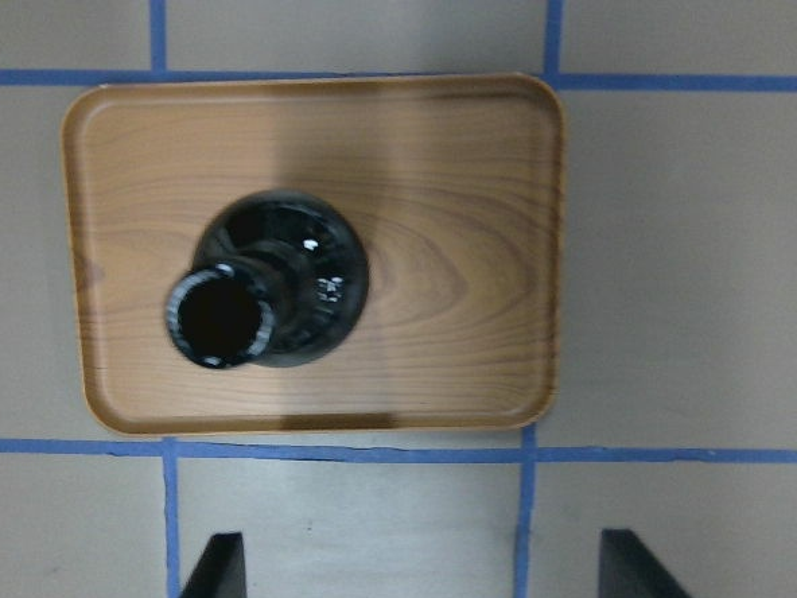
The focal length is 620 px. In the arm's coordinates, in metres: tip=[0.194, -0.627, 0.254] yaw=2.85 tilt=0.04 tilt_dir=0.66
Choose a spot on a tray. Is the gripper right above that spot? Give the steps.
Tray: at (442, 167)
Where the gripper would land: (398, 359)
Offset right in the picture ~ 0.029 m
Offset up in the picture ~ 0.123 m
Picture right, in the arm's axes = (cos(yaw), sin(yaw)) = (cos(2.85), sin(2.85)) = (-0.958, 0.287)
Picture up, in the arm's axes = (-sin(yaw), cos(yaw)) = (-0.287, -0.958)
Move = offset right * picture right + offset up * picture up = 0.029 * (-0.958, 0.287) + 0.123 * (-0.287, -0.958) = (-0.063, -0.110) m
Target = tip + move = (0.194, -0.627) + (-0.063, -0.110) = (0.131, -0.737) m
Distance to move = sqrt((-0.063)**2 + (-0.110)**2) = 0.127 m
Lined up (within 0.02 m)? 0.127 >= 0.02, so no
